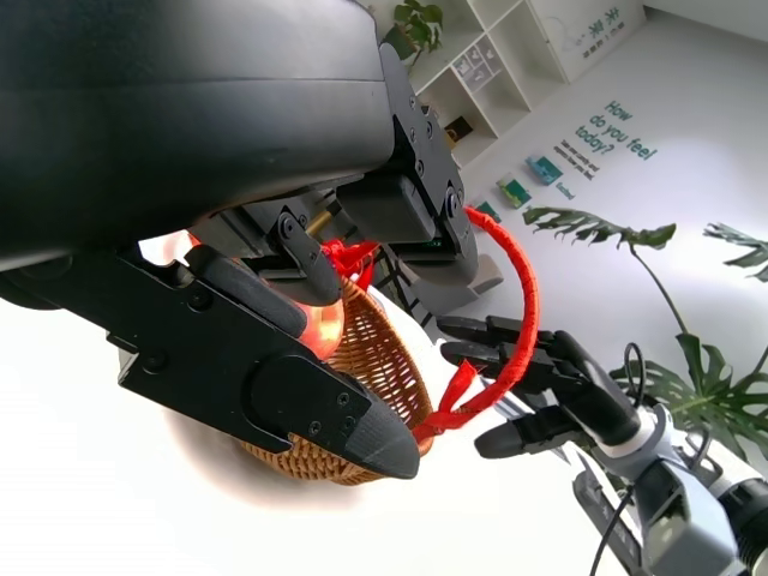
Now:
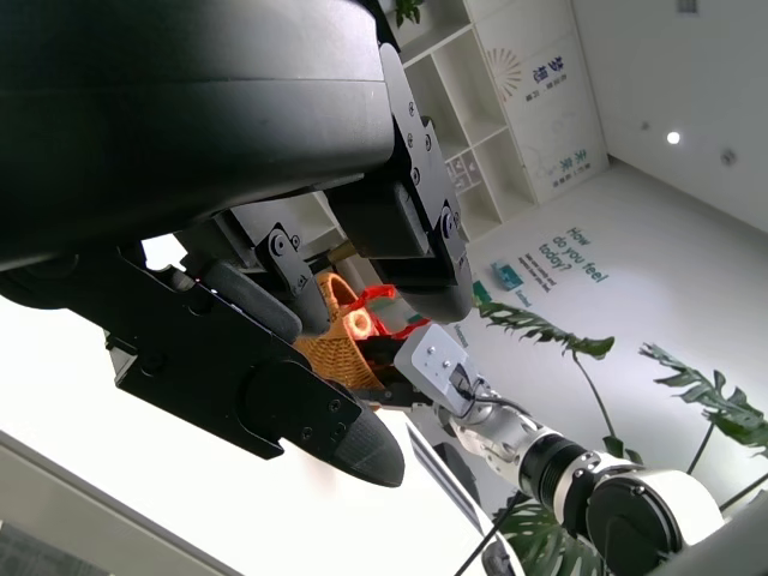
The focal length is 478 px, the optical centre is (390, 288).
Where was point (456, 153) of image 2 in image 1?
[470, 41]
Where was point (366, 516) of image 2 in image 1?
[464, 508]
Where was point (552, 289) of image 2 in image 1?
[595, 176]
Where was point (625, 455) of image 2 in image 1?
[703, 351]
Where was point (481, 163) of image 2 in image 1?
[500, 48]
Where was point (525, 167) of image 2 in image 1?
[549, 42]
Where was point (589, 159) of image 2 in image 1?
[623, 16]
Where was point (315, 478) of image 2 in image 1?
[407, 493]
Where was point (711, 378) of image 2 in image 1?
out of view
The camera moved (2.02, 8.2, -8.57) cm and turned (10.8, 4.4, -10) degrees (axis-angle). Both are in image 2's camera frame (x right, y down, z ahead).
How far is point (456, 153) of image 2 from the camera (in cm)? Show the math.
In image 1: (470, 41)
Lens distortion: small
Corrected for the turn = (470, 41) rotated by (-10.8, -4.4, 10) degrees = (459, 161)
Shift in y = 161 - 153 = 8 px, too small to triangulate
Depth: about 419.9 cm
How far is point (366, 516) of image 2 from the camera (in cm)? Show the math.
In image 1: (464, 508)
Lens distortion: small
Corrected for the turn = (464, 508) rotated by (-10.8, -4.4, 10) degrees = (381, 635)
Shift in y = 635 - 516 = 119 px
Pixels from centre = 635 - 288 = 347 px
Depth = (focal length * move down - pixels from centre * move ahead) / shift = (478 * 8.2 - 347 * (-8.57)) / 119 = (3919.6 - (-2973.79)) / 119 = 6893.39 / 119 = 57.9 cm
